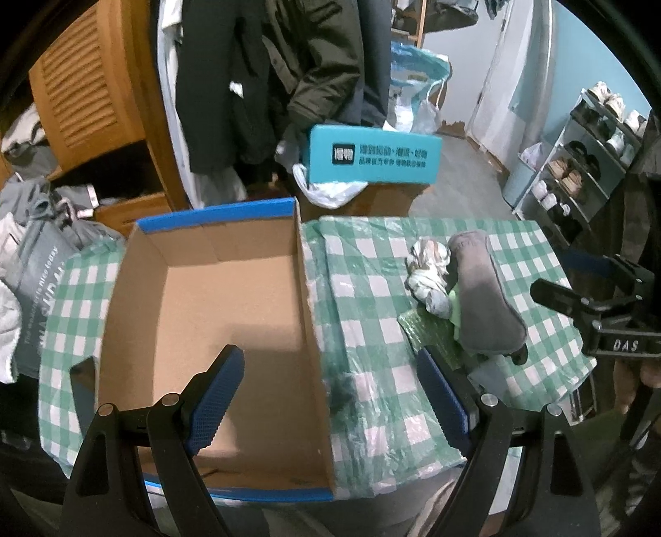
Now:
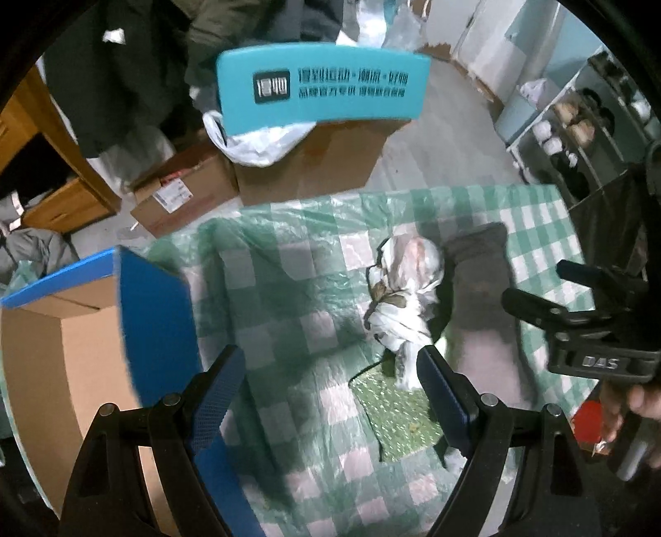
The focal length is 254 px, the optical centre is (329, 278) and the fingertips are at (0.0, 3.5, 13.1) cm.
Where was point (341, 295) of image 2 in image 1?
[390, 269]
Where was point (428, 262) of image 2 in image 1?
[440, 252]
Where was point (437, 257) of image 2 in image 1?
[445, 251]
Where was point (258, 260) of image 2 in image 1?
[344, 243]
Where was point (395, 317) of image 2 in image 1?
[423, 274]
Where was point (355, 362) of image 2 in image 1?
[400, 306]
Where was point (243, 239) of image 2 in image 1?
[336, 231]
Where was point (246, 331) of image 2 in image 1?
[337, 275]
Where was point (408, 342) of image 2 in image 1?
[432, 289]
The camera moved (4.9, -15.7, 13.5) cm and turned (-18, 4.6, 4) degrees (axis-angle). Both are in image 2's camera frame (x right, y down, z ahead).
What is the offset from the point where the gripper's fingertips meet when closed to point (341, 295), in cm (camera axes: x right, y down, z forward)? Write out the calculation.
Match in image 1: (390, 269)
Lens distortion: small
Corrected for the turn = (390, 269) rotated by (18, -4.6, -4) degrees = (368, 182)
Parallax in y = 182 - 295 = -113 px
Pixels from centre = 182 - 278 = -96 px
Depth = (focal length * move down - pixels from centre * move ahead) / parallax = (254 * (-15.7) - (-96) * 13.5) / (-113) = (-3987.8 - (-1296)) / (-113) = -2691.8 / (-113) = 23.8 cm
Right of the camera = (x - centre x) * depth / focal length = (341 - 329) * 23.8 / 254 = 1.1 cm
Down from the camera = (y - centre y) * depth / focal length = (295 - 278) * 23.8 / 254 = 1.6 cm
Offset = (right, down, depth) - fingertips = (1.1, 1.6, 23.8) - (0.0, 3.5, 13.1) = (1.1, -1.9, 10.7) cm
If I closed now, would that point be between the fingertips? no
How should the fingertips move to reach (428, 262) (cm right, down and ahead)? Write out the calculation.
Match in image 1: (440, 252)
Lens distortion: small
Corrected for the turn = (440, 252) rotated by (18, -4.6, -4) degrees = (420, 160)
Parallax in y = 160 - 262 = -102 px
Pixels from centre = 160 - 278 = -118 px
Depth = (focal length * move down - pixels from centre * move ahead) / parallax = (254 * (-15.7) - (-118) * 13.5) / (-102) = (-3987.8 - (-1593)) / (-102) = -2394.8 / (-102) = 23.5 cm
Right of the camera ~ 9.7 cm
Down from the camera ~ -1.6 cm
Offset = (right, down, depth) - fingertips = (9.7, -1.6, 23.5) - (0.0, 3.5, 13.1) = (9.7, -5.1, 10.4) cm
If I closed now, would that point be between the fingertips? no
